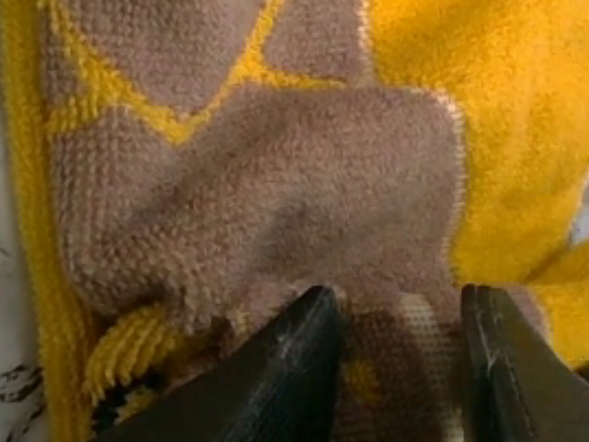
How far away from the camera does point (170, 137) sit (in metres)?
0.131

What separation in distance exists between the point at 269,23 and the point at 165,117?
0.026 metres

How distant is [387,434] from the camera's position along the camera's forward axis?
14.6 centimetres

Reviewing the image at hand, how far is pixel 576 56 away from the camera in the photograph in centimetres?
18.4

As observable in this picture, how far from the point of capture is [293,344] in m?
0.119

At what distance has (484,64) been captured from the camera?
0.163 metres

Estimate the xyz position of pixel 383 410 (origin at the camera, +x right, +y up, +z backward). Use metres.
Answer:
(0.014, -0.029, -0.146)

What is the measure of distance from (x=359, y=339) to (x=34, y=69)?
6.0 cm

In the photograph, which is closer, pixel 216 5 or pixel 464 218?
pixel 216 5

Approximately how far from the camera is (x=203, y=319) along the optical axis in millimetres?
128

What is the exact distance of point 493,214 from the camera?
171 millimetres

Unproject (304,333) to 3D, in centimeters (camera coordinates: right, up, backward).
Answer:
(0.2, -1.4, -12.4)

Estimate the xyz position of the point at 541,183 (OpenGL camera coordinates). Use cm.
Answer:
(4.8, 0.7, -17.9)

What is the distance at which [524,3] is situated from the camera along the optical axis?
174 mm

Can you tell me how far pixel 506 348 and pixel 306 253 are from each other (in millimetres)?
40

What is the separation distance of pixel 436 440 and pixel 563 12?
0.285 feet

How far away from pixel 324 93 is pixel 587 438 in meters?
0.080

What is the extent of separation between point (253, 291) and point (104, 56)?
0.037 metres

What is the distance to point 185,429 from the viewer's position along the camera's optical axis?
9.1cm
